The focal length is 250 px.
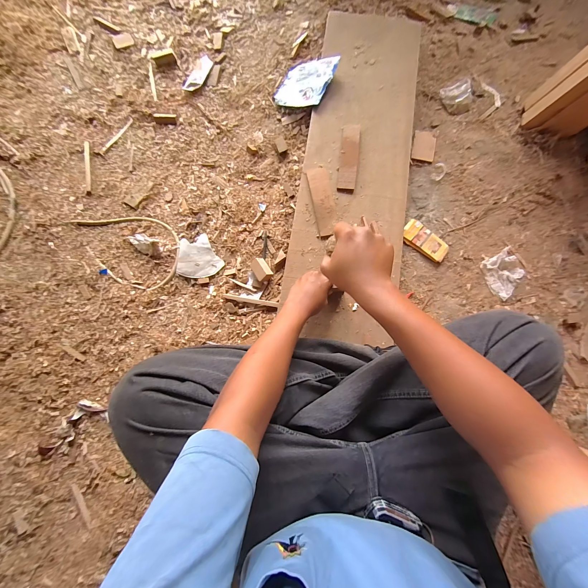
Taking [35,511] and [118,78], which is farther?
[118,78]

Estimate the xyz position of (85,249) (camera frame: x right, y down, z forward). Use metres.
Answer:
(-0.573, -0.123, 0.678)

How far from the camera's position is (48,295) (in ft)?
2.126

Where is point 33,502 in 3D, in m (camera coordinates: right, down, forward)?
(-0.583, 0.467, 0.553)

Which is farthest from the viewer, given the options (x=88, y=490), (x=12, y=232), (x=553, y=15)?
(x=553, y=15)

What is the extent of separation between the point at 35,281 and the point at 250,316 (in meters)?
0.572

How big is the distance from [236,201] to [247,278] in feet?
0.751

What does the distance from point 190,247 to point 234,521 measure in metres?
0.591

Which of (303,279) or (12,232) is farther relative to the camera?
(12,232)

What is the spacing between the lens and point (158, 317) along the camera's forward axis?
0.637m

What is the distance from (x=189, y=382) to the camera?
1.096ft

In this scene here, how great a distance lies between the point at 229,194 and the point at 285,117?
29.2cm

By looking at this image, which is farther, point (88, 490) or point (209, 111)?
point (209, 111)

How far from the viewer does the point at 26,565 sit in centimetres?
54.0

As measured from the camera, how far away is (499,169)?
0.685 m

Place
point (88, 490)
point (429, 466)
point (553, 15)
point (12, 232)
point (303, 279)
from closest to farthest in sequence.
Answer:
point (429, 466) → point (303, 279) → point (88, 490) → point (12, 232) → point (553, 15)

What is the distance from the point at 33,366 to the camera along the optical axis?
59.6 centimetres

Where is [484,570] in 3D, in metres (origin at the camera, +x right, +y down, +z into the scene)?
(0.258, 0.375, 0.335)

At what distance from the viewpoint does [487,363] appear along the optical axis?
27.8 cm

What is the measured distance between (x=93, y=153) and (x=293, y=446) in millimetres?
929

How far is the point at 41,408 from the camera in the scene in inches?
23.05

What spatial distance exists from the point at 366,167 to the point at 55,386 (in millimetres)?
942

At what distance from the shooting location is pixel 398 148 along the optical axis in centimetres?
65.6
